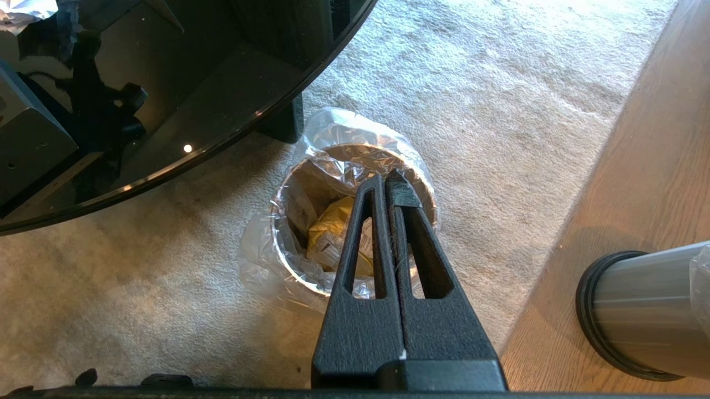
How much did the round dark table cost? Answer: I can't tell the table's price from a photo.
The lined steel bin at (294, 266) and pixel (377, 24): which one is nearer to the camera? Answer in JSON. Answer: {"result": "lined steel bin at (294, 266)"}
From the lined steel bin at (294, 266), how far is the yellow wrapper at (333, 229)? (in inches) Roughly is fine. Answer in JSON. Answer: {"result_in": 3}
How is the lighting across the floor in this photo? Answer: Uneven, with bright and shaded areas
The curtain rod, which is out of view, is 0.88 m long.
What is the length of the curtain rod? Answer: The curtain rod is 0.88 m long.
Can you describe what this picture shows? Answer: A black gripper points down over a bin with a clear plastic liner and some yellow material inside, standing on a pale carpet beside a dark glossy table, with another bin on a wooden surface to the right.
